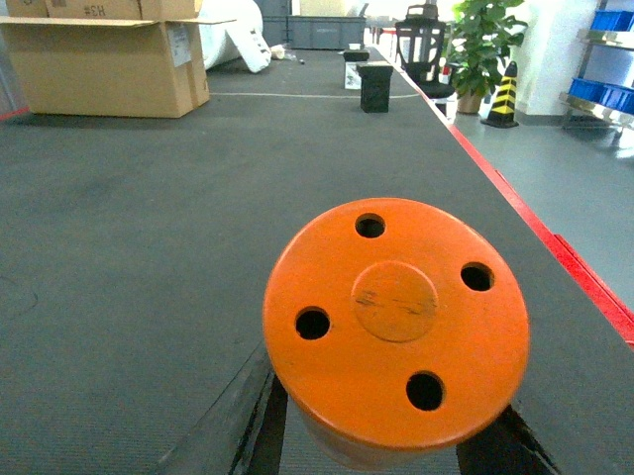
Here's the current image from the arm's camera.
Q: Where along the depth axis is the surface at (358, 423), counting from the camera? Use millimeters.
A: 67 mm.
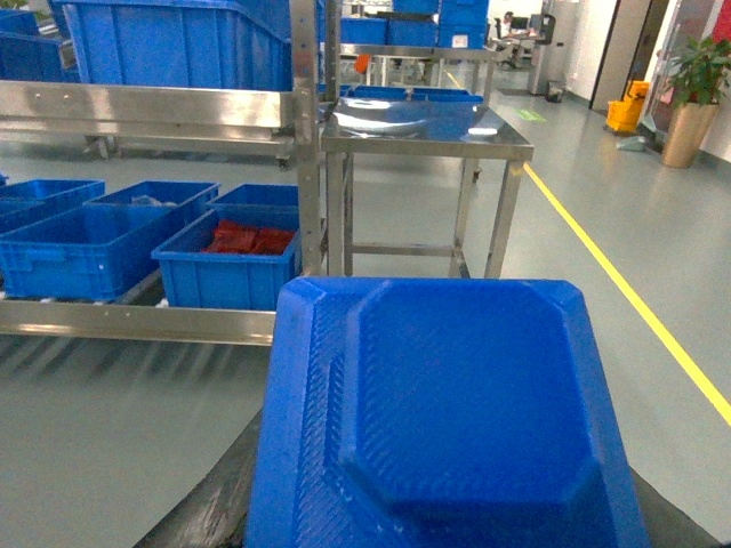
Q: Where along the depth axis is the surface at (226, 264), counting from the camera? Use millimeters.
A: 1178 mm.
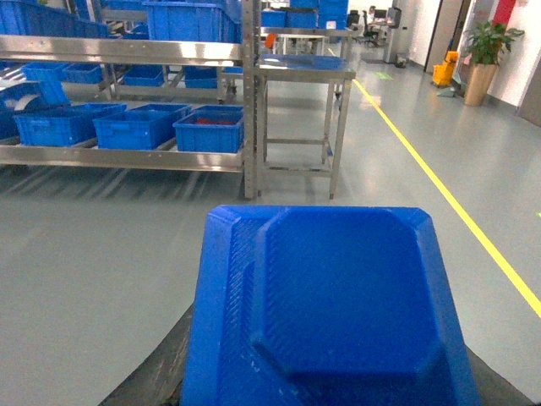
Q: Where along the depth axis is the surface at (235, 377), counting from the camera? Use millimeters.
A: 63 mm.
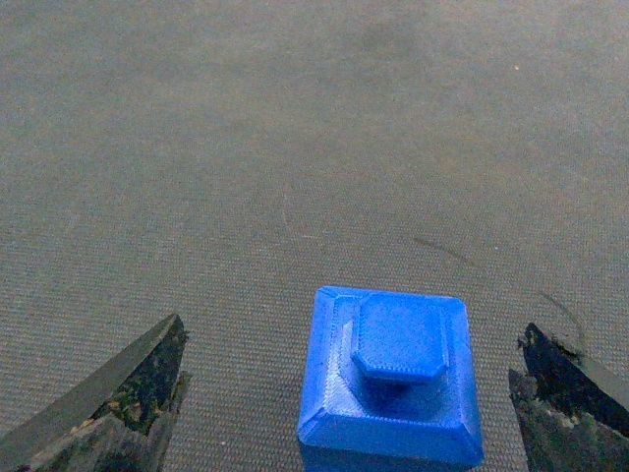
Q: Where along the depth axis is the surface at (553, 316), counting from the camera? Use millimeters.
A: 198 mm.
